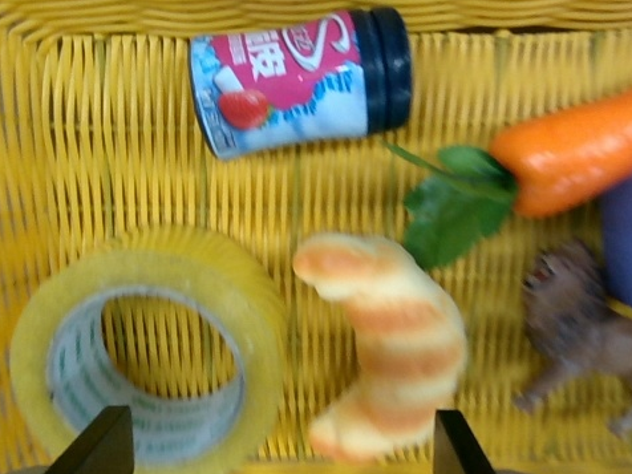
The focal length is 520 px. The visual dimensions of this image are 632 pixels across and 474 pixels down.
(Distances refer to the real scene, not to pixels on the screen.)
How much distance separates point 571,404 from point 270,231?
175 millimetres

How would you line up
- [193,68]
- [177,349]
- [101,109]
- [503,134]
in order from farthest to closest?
[177,349], [101,109], [503,134], [193,68]

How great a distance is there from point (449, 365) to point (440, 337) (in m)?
0.014

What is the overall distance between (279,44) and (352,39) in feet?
0.086

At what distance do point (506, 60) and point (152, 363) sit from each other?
0.221 metres

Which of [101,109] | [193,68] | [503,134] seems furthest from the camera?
[101,109]

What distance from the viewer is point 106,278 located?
0.658ft

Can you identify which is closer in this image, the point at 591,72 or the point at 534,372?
the point at 591,72

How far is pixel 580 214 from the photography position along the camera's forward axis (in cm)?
23.6

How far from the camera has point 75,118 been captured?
0.231 meters

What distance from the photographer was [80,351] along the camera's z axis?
234 millimetres

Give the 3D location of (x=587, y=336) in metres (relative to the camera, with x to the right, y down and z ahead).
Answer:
(0.119, 0.044, 0.223)

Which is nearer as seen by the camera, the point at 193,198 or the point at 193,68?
the point at 193,68

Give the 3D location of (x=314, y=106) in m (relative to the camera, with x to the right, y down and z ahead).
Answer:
(-0.001, -0.047, 0.185)

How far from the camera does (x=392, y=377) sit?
221 mm

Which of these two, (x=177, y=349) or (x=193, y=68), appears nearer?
(x=193, y=68)

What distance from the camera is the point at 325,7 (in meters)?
0.198

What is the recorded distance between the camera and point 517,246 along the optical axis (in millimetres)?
239

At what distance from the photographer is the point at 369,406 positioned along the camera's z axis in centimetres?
23.3

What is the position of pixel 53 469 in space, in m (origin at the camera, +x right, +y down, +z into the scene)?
(-0.059, 0.053, 0.116)

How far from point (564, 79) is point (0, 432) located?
0.950 ft

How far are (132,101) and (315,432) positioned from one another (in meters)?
0.177

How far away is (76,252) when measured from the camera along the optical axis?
246 millimetres
